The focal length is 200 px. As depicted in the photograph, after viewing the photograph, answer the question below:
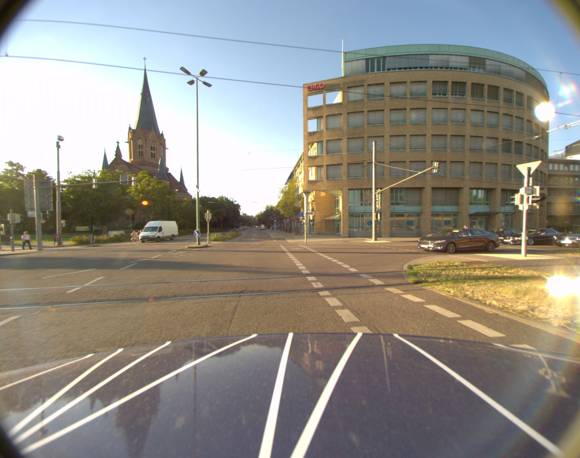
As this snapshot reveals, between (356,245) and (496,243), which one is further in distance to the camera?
(356,245)

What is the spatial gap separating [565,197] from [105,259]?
8449cm

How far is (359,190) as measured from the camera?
28601mm

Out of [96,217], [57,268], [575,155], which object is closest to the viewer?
[57,268]

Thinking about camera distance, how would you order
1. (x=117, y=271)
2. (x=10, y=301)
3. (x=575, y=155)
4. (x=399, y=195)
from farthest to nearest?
(x=575, y=155) > (x=399, y=195) > (x=117, y=271) > (x=10, y=301)

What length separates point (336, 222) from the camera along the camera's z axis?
40317mm

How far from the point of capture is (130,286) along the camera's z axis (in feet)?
20.0

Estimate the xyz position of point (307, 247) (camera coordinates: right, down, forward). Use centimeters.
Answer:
(127, 126, 1559)

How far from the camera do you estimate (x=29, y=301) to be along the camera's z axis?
485 centimetres

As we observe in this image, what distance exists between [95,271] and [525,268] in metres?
16.6

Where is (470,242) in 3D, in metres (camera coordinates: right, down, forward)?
(10.28, 0.64, 11.70)

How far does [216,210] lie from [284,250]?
61118 millimetres

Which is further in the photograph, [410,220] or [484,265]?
[410,220]

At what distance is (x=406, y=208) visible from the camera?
28.1 meters

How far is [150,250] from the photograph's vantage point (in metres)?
16.2

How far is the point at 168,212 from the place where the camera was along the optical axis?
47.7m

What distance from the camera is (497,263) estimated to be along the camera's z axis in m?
8.56

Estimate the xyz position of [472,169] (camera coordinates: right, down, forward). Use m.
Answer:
(24.96, -8.48, 28.02)

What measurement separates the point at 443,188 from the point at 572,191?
50.3 metres

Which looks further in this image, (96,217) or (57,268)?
(96,217)

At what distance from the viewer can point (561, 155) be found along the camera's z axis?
187ft

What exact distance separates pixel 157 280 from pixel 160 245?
15.9m

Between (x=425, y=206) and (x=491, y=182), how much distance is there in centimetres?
1033
